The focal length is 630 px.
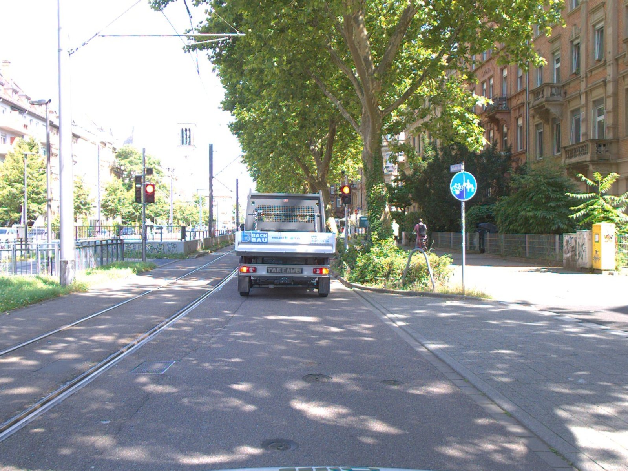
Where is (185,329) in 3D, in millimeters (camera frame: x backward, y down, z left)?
(-9507, 1346, 1938)

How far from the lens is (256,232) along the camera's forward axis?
13.0 metres

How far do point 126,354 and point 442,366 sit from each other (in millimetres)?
3763

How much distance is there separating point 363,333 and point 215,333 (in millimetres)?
2204

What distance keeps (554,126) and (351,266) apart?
21040mm

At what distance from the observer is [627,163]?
28234 mm

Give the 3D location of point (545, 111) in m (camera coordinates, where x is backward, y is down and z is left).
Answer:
(-35.88, -6.61, -12.96)

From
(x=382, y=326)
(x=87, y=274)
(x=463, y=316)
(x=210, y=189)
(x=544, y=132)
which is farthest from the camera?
(x=210, y=189)

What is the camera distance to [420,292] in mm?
13951

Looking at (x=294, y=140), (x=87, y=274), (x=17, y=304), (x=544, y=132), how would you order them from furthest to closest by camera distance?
(x=544, y=132) > (x=294, y=140) > (x=87, y=274) > (x=17, y=304)

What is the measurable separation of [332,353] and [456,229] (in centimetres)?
3053

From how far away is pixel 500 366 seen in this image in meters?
7.06

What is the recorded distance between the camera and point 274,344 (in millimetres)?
8338

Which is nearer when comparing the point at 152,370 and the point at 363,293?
the point at 152,370

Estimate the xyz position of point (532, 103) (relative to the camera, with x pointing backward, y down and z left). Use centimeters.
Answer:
(-3591, -706, -1222)

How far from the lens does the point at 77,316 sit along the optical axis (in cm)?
1066

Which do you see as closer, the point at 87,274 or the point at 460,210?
the point at 87,274

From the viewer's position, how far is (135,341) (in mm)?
8368

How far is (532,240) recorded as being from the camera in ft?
88.4

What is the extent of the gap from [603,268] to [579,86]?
1753cm

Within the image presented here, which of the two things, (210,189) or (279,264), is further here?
(210,189)

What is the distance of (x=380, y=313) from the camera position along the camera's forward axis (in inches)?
460

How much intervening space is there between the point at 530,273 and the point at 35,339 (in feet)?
47.1
